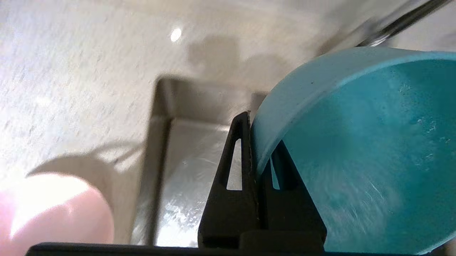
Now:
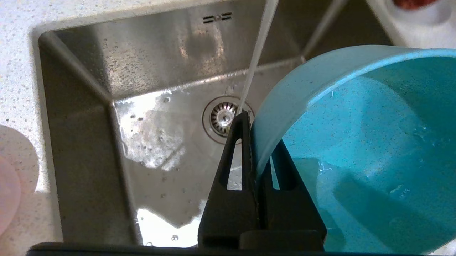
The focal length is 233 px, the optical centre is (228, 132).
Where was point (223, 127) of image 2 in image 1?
hidden
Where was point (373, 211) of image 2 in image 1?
out of view
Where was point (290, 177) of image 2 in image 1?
on the gripper
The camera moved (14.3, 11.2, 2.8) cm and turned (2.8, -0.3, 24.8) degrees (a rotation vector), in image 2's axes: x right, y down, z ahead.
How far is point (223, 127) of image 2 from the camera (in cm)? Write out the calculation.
Match in image 1: hidden, so can't triangulate
Depth by eye ≈ 50.2 cm
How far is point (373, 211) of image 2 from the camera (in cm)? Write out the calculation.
Match in image 1: out of view, so can't triangulate
Depth by eye ≈ 15.3 cm
